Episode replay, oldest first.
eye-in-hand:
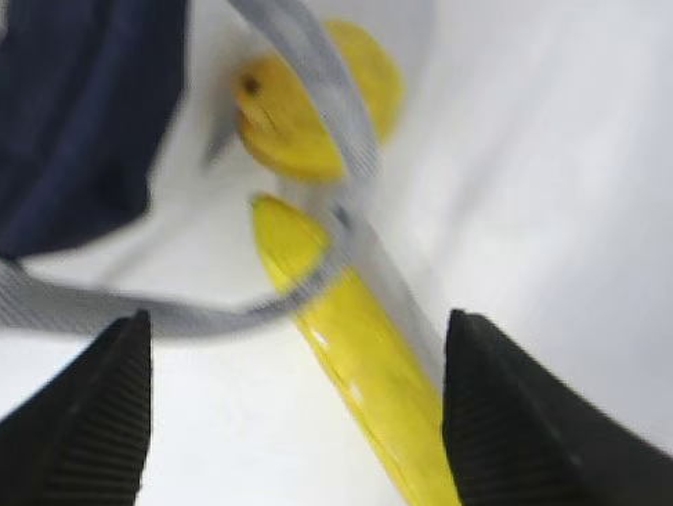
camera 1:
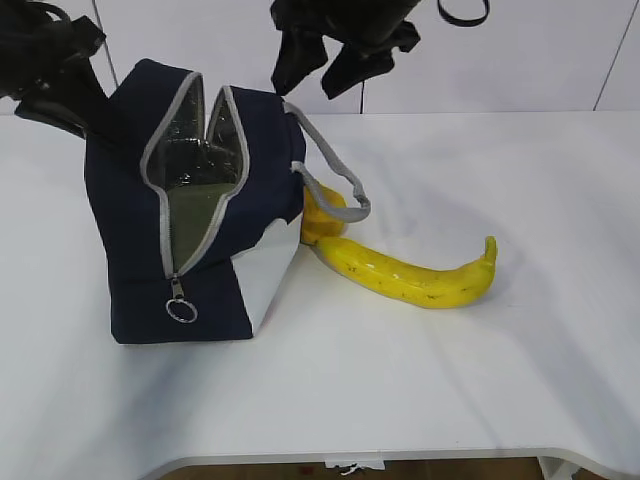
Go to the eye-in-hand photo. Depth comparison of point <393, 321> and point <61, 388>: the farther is point <393, 321>.
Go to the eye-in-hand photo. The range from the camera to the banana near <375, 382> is 29cm.
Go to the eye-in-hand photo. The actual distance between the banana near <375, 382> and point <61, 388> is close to 21cm.
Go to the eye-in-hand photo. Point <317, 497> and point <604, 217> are 19cm apart.
